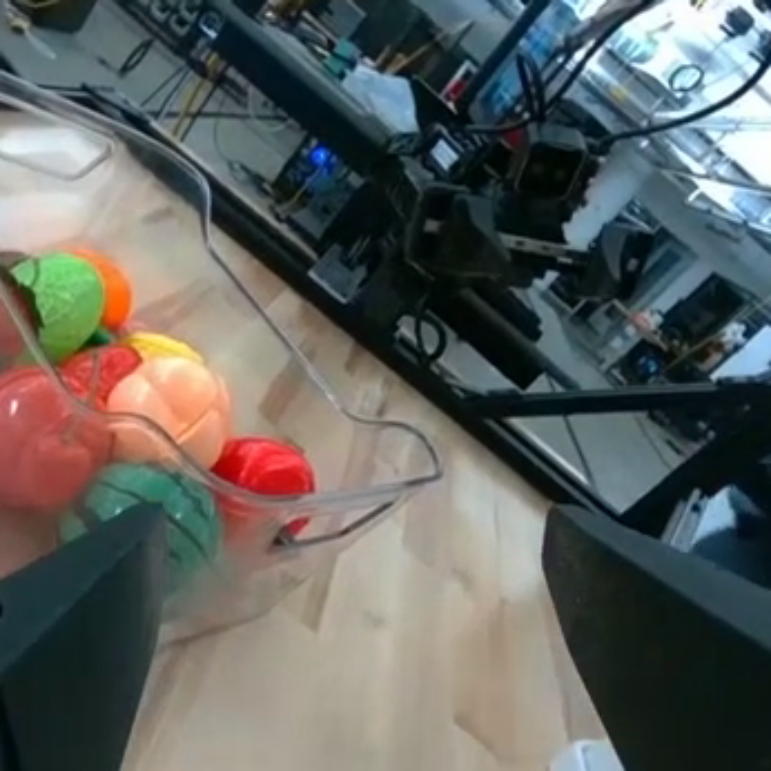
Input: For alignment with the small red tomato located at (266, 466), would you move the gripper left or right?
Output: Left.
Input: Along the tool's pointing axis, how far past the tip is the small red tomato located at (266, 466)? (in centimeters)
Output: 18.1 cm.
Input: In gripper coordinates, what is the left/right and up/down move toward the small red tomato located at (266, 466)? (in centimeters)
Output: Left by 2.2 cm and down by 7.1 cm.
